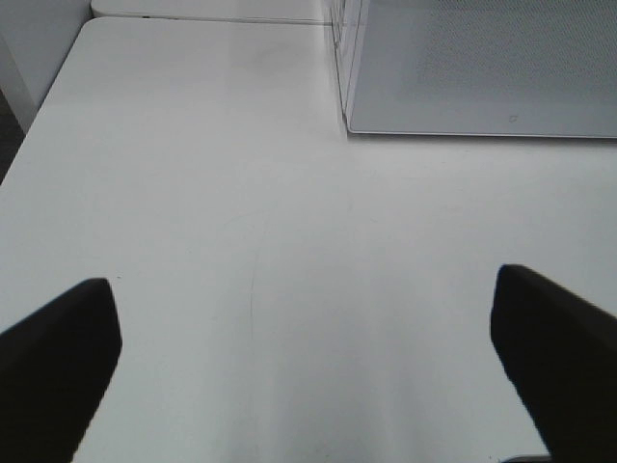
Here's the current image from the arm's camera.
> The microwave at pixel 482,68 or the spot at 184,35, farther from camera?
The spot at 184,35
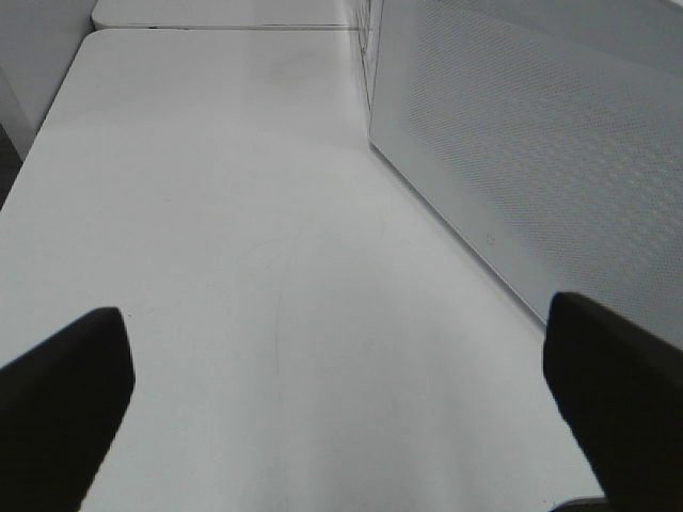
> The spot at 324,94 or the spot at 153,412, farther from camera?
The spot at 324,94
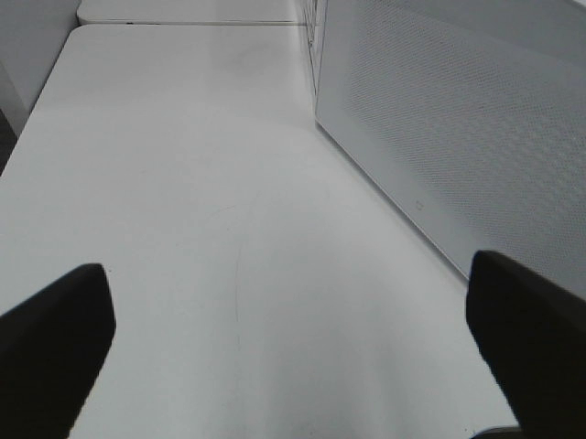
> The perforated white panel at pixel 458,137 or the spot at 581,112, farther from camera?
The perforated white panel at pixel 458,137
